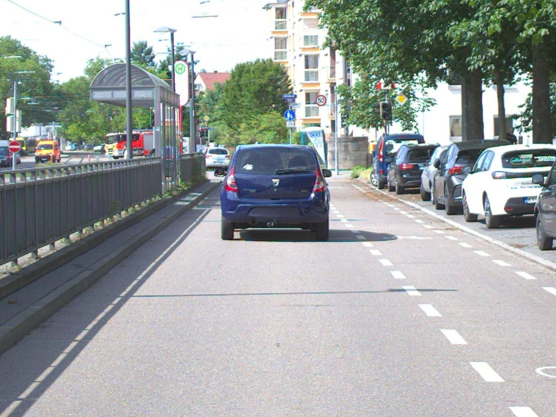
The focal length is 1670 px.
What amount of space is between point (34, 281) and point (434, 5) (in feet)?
99.0

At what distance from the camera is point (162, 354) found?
1205cm

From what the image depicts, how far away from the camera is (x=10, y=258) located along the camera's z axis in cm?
1539

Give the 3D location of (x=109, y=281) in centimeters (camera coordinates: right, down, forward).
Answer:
(-179, 77, 1782)

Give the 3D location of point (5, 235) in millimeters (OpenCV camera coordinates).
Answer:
(-2443, 240, 15041)

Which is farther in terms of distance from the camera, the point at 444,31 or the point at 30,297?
the point at 444,31

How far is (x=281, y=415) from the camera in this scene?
31.3ft

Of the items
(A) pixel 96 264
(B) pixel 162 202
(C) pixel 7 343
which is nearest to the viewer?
(C) pixel 7 343

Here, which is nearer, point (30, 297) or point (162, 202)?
point (30, 297)

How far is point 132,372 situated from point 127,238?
41.5ft

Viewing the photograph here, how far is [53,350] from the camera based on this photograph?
1208cm

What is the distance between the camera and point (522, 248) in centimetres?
2439

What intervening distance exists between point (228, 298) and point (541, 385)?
5.90m

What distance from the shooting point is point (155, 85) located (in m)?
38.2

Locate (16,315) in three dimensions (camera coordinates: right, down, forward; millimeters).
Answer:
(-2079, 849, 13379)

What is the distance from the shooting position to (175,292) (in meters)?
16.8

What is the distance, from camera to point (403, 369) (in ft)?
37.3

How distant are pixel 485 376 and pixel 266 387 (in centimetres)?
156

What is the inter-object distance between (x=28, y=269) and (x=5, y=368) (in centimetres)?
515

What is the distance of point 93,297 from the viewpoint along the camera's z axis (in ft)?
53.2

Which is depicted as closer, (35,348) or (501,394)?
(501,394)

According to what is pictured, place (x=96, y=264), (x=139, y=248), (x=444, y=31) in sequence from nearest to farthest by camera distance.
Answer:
(x=96, y=264) → (x=139, y=248) → (x=444, y=31)

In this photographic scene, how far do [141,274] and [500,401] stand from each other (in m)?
9.24
